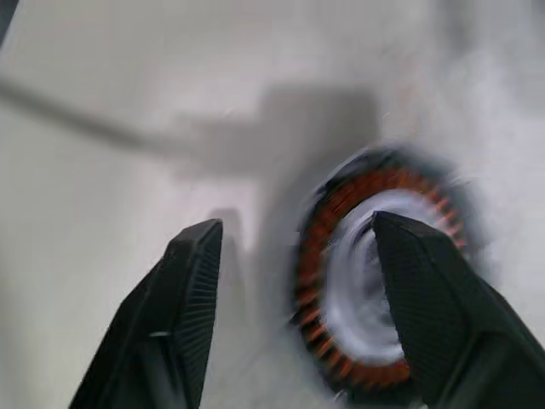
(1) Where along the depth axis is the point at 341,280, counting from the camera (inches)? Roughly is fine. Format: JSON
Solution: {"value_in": 4}
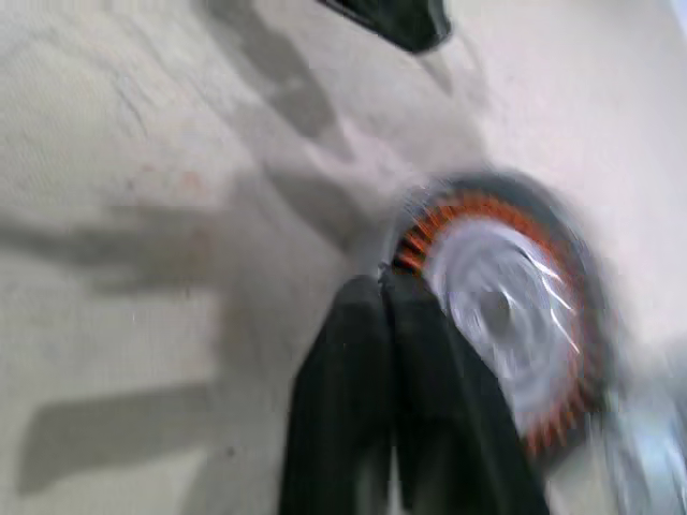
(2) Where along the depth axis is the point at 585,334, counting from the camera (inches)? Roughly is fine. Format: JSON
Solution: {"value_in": 6}
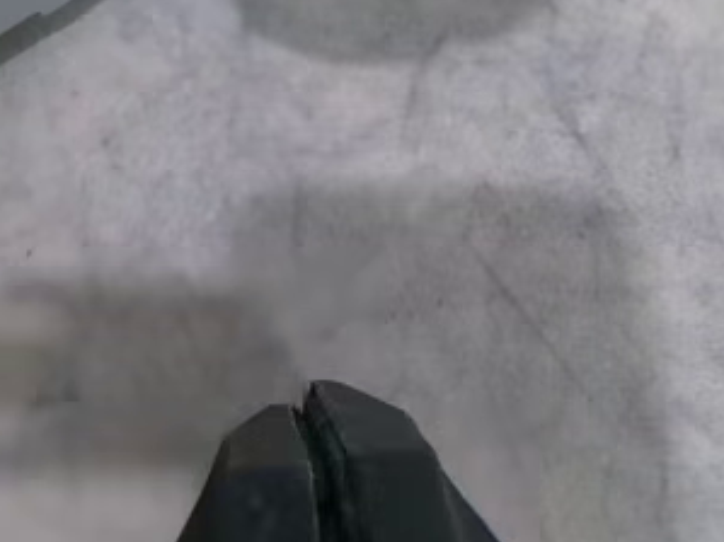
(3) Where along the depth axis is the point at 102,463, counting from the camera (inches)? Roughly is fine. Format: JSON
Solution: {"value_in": 4}
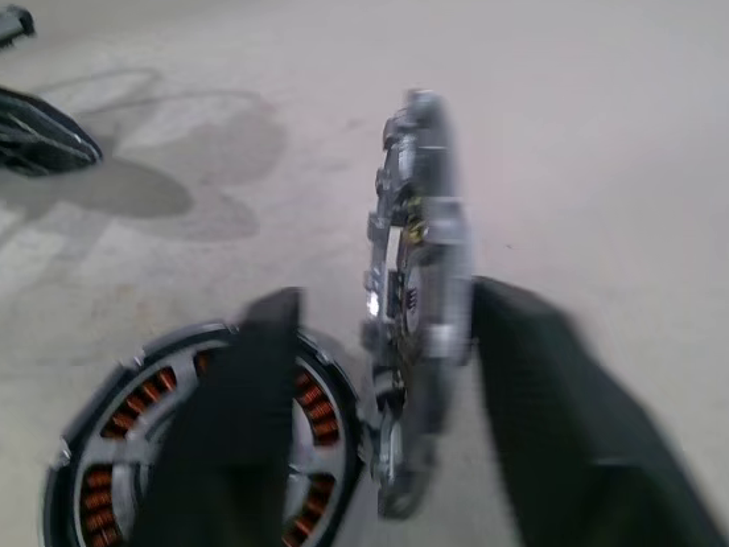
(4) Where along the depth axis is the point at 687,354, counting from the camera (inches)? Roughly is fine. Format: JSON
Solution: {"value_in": 7}
